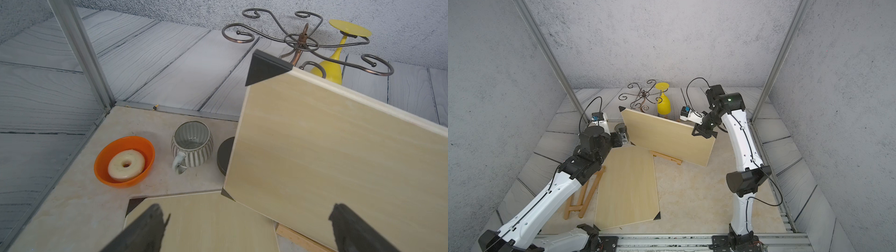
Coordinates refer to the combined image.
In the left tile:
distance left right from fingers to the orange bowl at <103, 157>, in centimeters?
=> left: 29.1
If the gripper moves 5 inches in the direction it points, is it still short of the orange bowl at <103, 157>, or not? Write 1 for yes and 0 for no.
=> 1
